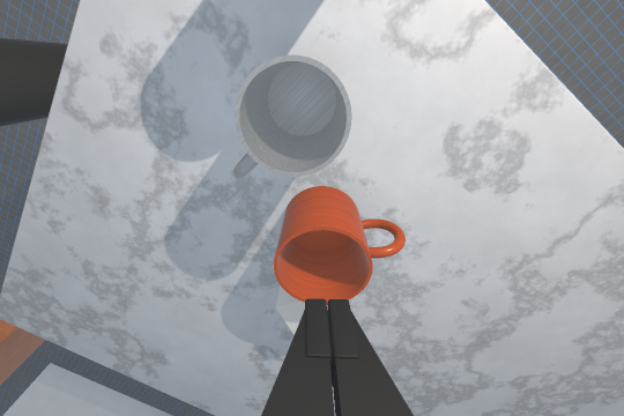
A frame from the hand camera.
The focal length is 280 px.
Which way should you move, and how far in each direction, so you point directly at the mug near [291, 117], in cm?
Left by 2.3 centimetres, then up by 5.4 centimetres
Which way should you move, and how far in each direction, so you point directly at the point at [147, 13], in cm?
Left by 14.9 centimetres, then up by 14.0 centimetres
Which way should you move, and how far in each direction, so you point directly at the point at [402, 88], in cm?
Right by 7.9 centimetres, then up by 8.0 centimetres
lateral offset of the mug near [326, 251] from the gripper fingers, in cm?
Right by 1.8 centimetres
Find the distance between the mug near [291, 117] and the camera. (Unit: cm)
About 27.1 centimetres
Work out how far the gripper fingertips are from the point at [383, 231]. (Unit: cm)
About 22.6 centimetres
